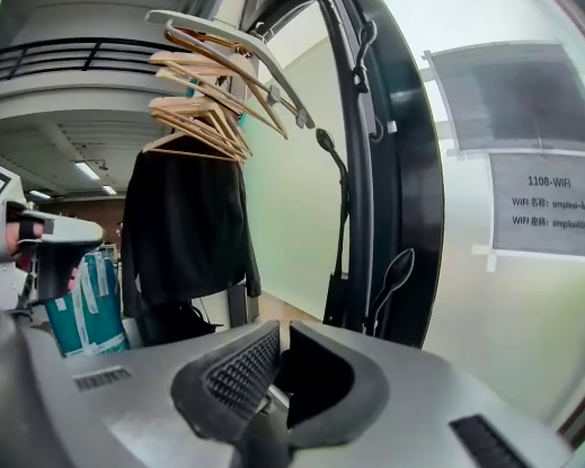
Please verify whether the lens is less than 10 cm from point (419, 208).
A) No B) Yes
A
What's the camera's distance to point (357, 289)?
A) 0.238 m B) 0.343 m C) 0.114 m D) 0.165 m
D
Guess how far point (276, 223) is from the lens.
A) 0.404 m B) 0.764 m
B
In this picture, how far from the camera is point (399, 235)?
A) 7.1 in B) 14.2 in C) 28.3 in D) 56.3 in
B
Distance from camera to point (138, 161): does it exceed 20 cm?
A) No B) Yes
B
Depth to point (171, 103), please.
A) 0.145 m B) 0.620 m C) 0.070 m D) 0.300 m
D
